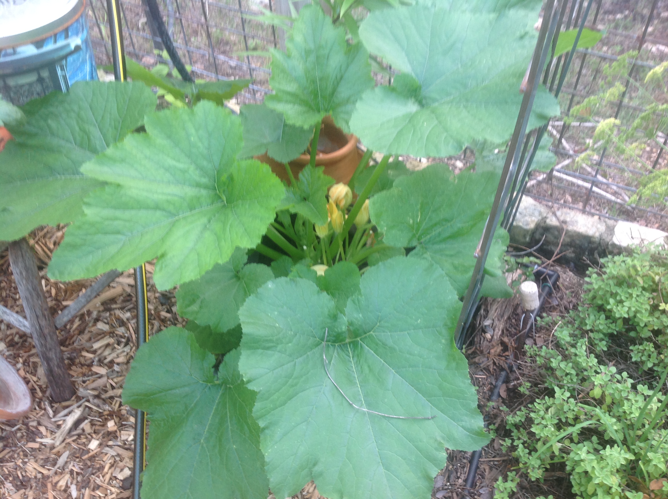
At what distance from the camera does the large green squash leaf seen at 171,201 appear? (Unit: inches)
33.6 in
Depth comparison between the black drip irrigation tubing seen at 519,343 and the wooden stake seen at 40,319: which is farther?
The black drip irrigation tubing
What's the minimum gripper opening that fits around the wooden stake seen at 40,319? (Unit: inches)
1.7 in
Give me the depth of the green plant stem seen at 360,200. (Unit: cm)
109.6 cm
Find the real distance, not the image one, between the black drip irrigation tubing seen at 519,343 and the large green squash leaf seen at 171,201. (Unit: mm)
790 mm
